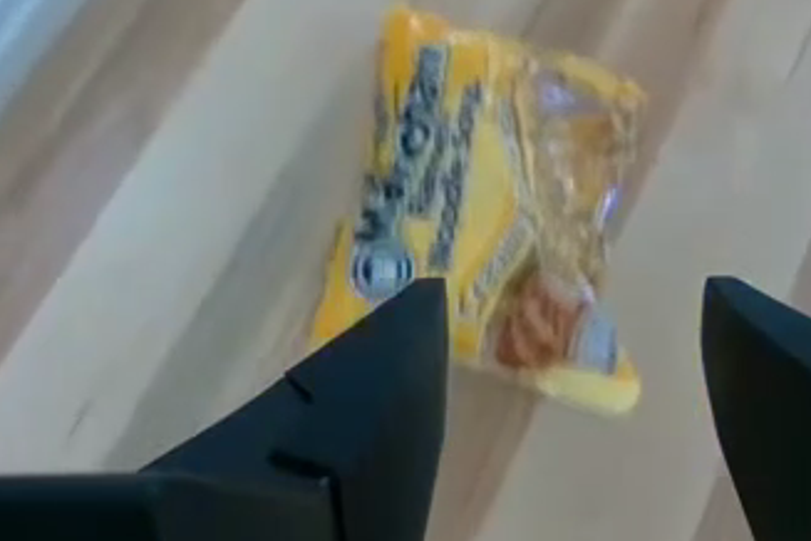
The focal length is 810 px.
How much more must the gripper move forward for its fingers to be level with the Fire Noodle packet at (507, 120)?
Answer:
The Fire Noodle packet at (507, 120): 18.6 cm.
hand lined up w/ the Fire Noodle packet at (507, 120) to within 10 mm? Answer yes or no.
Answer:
no
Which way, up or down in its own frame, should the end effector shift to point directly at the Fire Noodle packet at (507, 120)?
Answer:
It's down in the gripper's frame.
